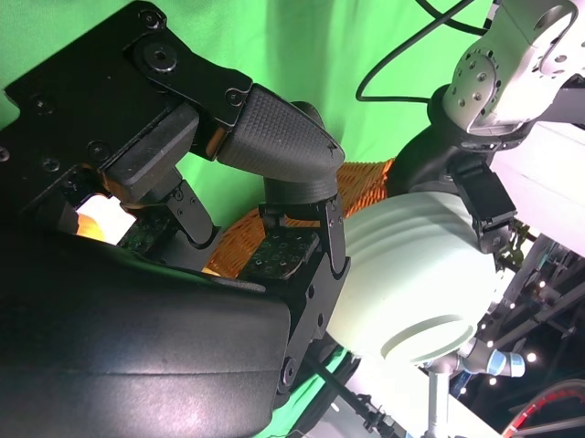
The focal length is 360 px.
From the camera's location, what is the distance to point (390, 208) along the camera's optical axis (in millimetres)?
299

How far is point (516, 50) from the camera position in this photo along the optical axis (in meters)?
0.21

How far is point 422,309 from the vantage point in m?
0.29

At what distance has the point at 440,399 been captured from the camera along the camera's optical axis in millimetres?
1409

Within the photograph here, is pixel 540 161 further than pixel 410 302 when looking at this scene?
Yes

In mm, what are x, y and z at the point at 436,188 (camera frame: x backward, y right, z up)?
(-313, 123, 26)

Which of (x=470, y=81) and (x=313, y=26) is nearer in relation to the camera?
(x=470, y=81)

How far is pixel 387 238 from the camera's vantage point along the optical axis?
28.7 cm

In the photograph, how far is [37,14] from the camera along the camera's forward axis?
0.15m

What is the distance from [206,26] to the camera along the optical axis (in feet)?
0.73

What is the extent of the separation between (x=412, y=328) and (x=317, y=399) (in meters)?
0.87

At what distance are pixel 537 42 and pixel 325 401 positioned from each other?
3.901 feet

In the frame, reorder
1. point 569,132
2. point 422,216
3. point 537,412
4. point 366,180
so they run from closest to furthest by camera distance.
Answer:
point 422,216 → point 366,180 → point 569,132 → point 537,412

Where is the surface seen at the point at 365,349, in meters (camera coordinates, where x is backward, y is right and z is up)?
(-0.318, 0.061, -0.119)

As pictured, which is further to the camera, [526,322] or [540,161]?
[526,322]

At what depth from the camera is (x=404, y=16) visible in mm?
414

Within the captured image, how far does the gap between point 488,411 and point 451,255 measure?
5.72m

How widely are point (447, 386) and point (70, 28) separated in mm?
1651

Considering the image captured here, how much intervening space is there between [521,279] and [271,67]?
555.3cm

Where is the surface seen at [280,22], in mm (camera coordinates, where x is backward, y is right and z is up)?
(-268, -13, 150)

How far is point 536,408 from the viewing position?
14.111ft

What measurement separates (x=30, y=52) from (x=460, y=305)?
331 mm

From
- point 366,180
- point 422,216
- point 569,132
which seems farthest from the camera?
point 569,132
